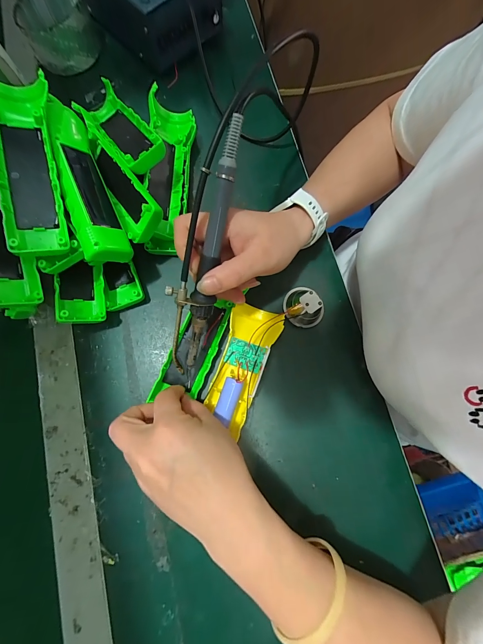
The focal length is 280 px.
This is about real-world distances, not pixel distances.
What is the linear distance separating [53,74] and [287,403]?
0.508 m

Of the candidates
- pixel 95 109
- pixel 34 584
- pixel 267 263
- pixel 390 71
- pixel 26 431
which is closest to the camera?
pixel 267 263

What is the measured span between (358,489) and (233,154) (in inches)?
12.44

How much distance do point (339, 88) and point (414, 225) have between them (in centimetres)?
61.4

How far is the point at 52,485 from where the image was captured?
0.879 ft

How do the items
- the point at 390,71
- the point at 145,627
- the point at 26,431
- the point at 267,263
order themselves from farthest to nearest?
the point at 390,71 → the point at 26,431 → the point at 145,627 → the point at 267,263

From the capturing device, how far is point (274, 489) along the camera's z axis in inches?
11.39

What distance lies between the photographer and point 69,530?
26.1 centimetres

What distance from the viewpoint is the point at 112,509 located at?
0.267 meters

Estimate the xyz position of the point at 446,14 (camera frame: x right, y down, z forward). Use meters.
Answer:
(0.411, -0.619, 0.559)

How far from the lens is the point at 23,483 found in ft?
1.575

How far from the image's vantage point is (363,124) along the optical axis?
0.995ft

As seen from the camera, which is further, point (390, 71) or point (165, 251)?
point (390, 71)

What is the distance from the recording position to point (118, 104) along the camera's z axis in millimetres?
310

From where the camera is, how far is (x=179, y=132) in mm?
321

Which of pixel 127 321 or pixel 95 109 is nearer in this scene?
pixel 127 321

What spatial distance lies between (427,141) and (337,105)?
1.751ft

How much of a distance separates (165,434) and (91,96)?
42.1 cm

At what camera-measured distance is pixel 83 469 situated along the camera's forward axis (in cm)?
27.2

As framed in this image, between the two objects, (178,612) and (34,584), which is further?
(34,584)

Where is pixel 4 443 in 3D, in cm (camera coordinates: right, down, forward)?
(-42.0, 21.4, 49.3)

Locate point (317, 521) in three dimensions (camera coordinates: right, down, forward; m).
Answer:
(0.071, 0.189, 0.275)

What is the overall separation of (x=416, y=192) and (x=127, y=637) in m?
0.439
